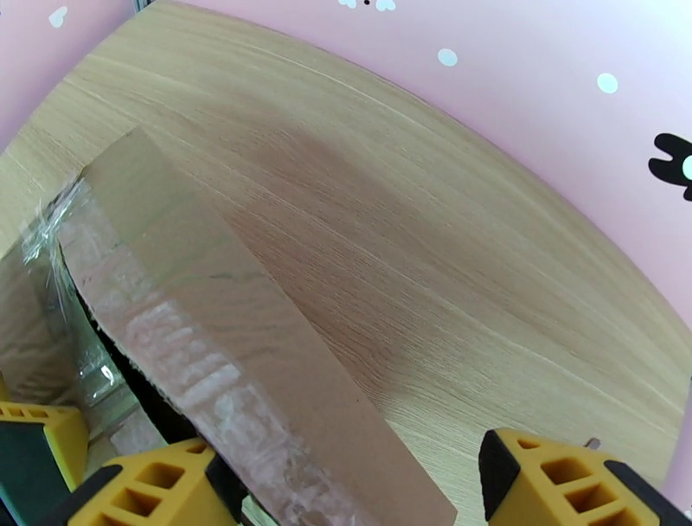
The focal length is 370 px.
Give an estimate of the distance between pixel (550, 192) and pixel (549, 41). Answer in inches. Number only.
7.8
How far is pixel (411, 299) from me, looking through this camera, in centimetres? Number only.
32.2
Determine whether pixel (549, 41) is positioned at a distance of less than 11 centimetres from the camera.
no
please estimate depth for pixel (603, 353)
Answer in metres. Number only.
0.354
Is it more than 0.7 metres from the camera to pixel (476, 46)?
no
